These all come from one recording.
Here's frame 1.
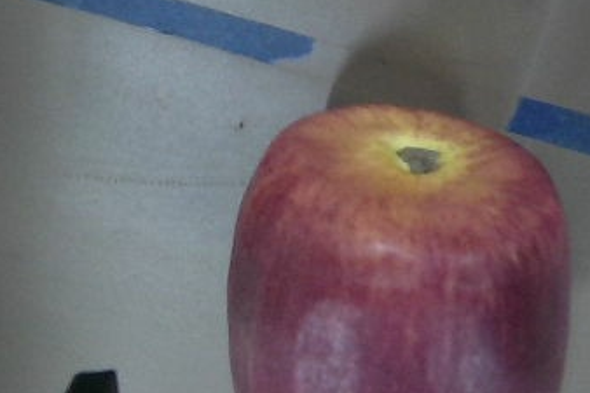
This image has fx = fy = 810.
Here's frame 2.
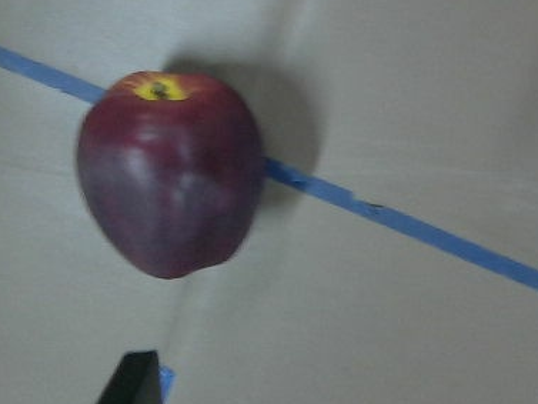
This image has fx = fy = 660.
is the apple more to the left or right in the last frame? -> Left
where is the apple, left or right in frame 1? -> Right
